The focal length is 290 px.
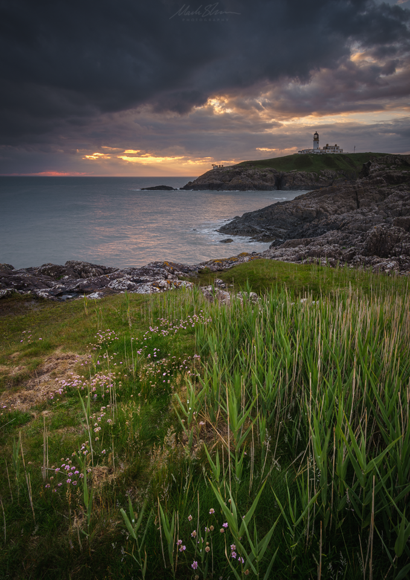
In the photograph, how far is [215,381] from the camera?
12.9 ft

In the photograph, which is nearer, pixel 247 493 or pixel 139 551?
pixel 139 551

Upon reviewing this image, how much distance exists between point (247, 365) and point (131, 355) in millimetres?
2696

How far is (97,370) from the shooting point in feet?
18.6

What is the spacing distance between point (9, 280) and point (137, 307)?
34.5 feet

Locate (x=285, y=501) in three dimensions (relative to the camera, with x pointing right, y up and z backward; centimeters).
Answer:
(74, -193, -268)

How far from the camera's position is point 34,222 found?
53.5 metres

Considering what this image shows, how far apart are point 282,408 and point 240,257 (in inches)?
752

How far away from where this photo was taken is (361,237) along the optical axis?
24375 millimetres

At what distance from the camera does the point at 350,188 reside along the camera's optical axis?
5625 centimetres

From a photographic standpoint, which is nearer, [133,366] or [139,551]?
[139,551]

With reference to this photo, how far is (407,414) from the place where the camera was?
9.25 feet

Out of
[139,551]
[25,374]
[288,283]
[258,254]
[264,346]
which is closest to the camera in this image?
[139,551]

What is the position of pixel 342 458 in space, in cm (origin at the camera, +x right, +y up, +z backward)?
(114, -140, -243)

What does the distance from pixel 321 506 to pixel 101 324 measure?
22.9 ft

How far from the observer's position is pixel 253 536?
2.38 m

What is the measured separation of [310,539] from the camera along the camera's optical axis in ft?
7.83

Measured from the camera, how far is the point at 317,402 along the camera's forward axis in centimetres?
346

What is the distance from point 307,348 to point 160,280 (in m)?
11.8

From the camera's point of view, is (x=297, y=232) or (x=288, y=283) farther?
(x=297, y=232)

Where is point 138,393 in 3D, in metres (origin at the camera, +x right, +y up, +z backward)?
(-1.07, -1.67, -4.71)

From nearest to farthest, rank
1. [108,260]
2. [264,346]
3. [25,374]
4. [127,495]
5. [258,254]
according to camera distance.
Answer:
[127,495], [264,346], [25,374], [258,254], [108,260]

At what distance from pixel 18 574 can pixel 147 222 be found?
59.3 m
